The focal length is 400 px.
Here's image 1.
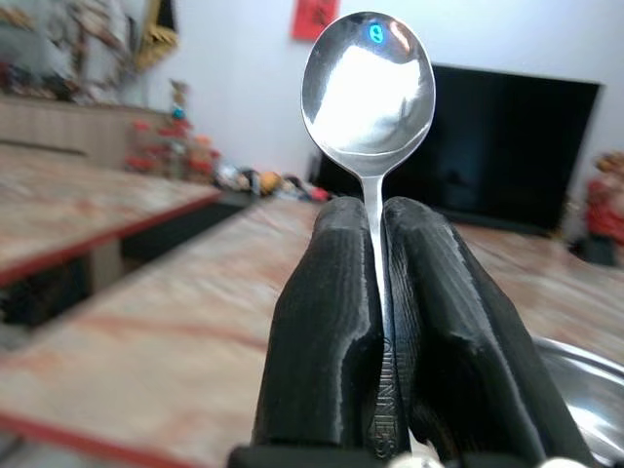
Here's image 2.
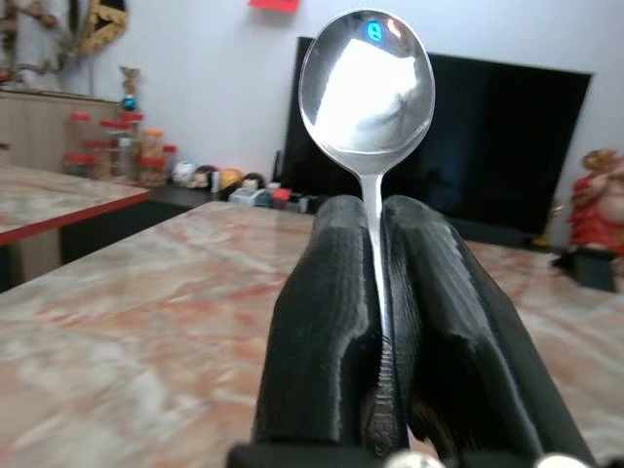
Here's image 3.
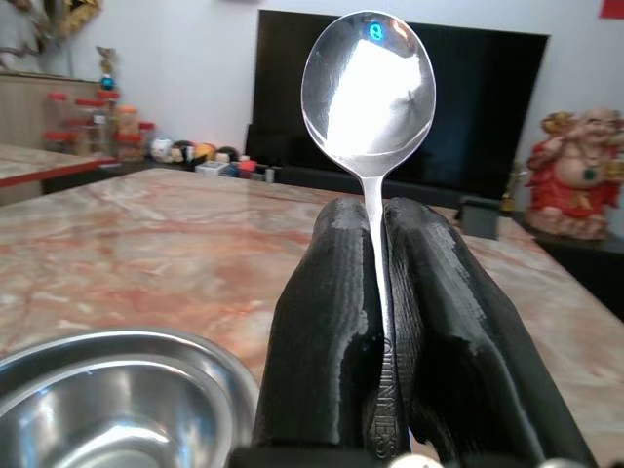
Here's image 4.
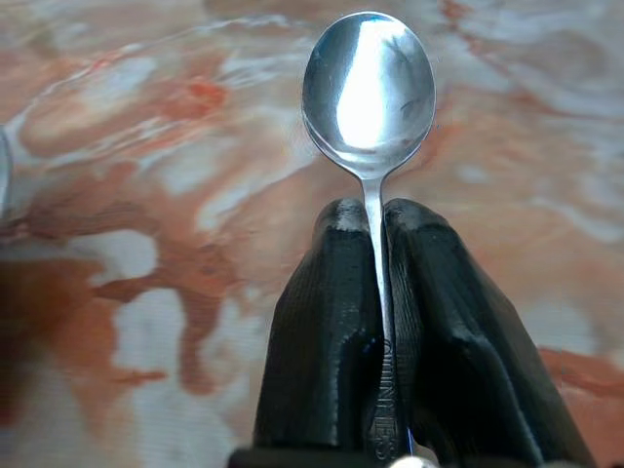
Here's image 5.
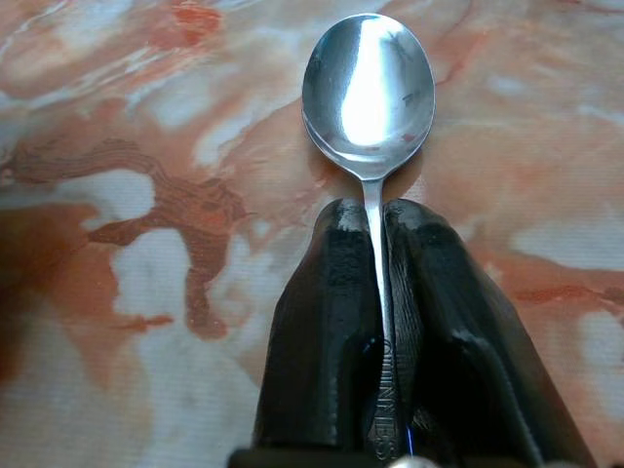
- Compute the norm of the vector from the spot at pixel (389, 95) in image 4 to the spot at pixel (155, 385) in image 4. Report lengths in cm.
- 10.4 centimeters.
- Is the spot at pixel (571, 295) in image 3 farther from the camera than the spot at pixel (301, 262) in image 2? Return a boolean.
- True
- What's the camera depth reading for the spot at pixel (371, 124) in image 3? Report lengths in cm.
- 11.5 centimeters.
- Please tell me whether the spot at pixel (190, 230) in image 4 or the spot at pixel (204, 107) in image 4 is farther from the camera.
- The spot at pixel (204, 107) in image 4.
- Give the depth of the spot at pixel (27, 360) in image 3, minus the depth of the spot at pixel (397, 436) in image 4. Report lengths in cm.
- 14.7 centimeters.
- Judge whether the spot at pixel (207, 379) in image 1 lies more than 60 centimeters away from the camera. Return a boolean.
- False
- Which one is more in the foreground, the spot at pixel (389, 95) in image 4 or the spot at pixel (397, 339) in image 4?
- The spot at pixel (397, 339) in image 4.
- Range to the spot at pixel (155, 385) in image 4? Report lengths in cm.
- 10.5 centimeters.
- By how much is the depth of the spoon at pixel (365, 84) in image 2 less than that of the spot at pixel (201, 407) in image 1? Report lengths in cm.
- 15.7 centimeters.
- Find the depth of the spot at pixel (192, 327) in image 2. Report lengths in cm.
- 37.1 centimeters.
